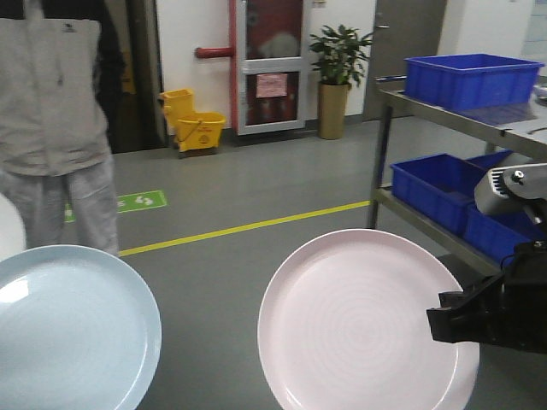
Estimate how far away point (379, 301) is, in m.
0.386
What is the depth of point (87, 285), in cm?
41.9
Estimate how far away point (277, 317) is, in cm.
39.4
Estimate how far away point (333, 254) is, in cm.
41.1
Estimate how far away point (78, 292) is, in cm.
41.2
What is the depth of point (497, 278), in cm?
28.3
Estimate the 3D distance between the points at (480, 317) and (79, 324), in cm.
34.3
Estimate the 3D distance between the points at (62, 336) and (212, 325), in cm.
151.8
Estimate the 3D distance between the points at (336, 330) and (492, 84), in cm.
163.9
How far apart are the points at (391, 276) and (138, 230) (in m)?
1.654
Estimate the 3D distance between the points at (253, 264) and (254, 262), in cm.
1.0
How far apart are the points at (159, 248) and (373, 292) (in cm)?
219.1
